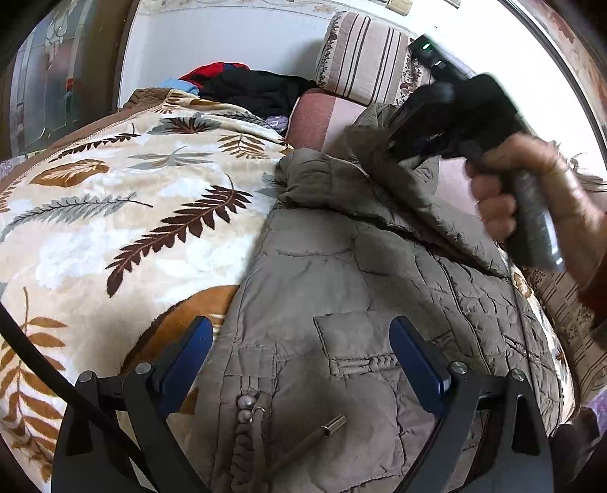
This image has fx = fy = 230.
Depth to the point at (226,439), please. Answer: 0.090 m
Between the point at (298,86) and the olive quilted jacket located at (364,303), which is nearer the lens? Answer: The olive quilted jacket located at (364,303)
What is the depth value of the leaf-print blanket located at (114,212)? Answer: 0.204 m
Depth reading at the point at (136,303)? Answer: 0.148 m
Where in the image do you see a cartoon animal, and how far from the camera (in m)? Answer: Not in this picture
